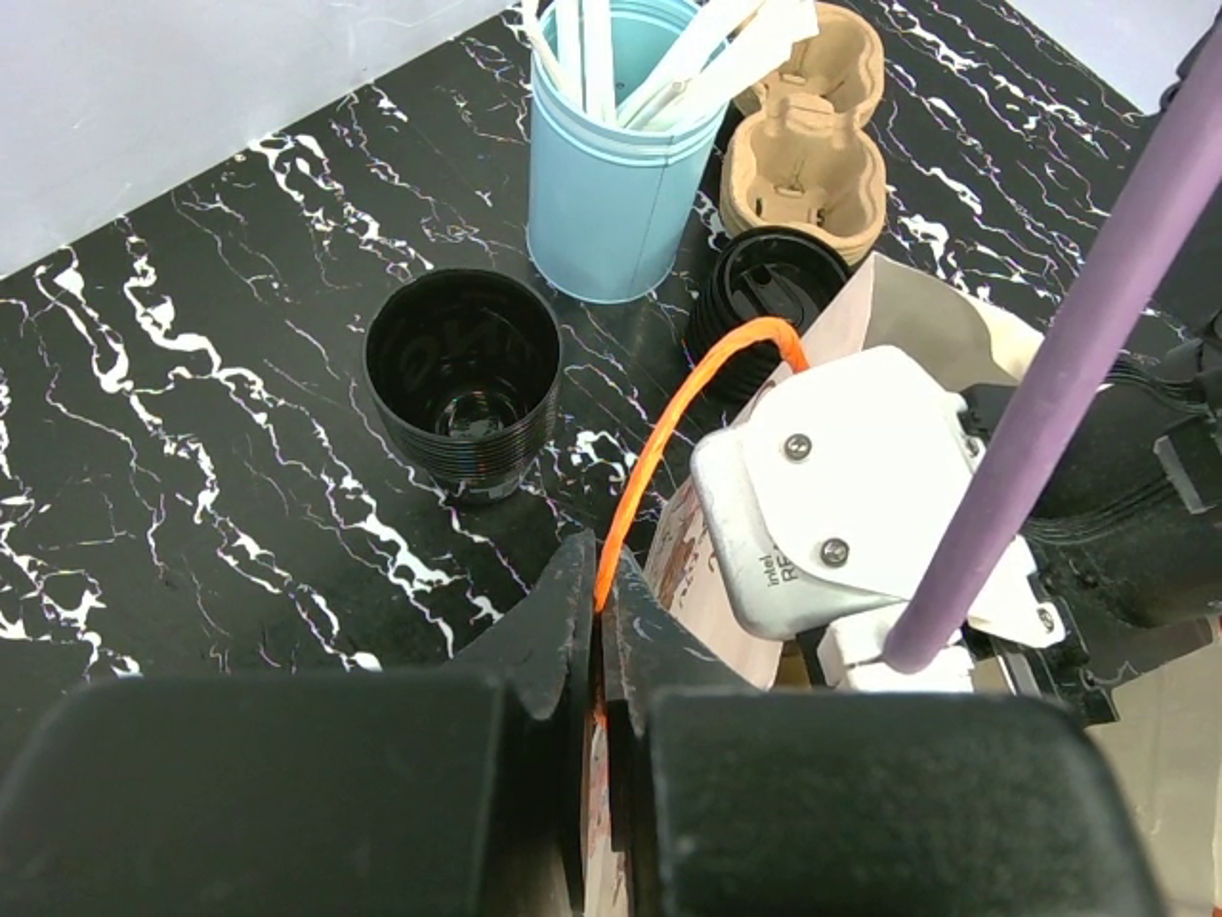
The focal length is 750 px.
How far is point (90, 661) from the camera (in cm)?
39.5
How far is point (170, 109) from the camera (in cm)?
45.3
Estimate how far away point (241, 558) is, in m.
0.42
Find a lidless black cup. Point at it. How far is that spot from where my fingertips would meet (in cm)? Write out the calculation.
Where the fingertips would meet: at (604, 562), depth ≈ 14.9 cm
Lidless black cup: at (464, 344), depth ≈ 39.2 cm
Ahead = object depth − fingertip depth = 39.2 − 14.9 = 24.3 cm
Right of the fingertips ≈ -7.6 cm
Down from the fingertips ≈ -8.3 cm
Straight-line distance = √(ahead² + right² + down²) = √(24.3² + (-7.6)² + (-8.3)²) = 26.8 cm
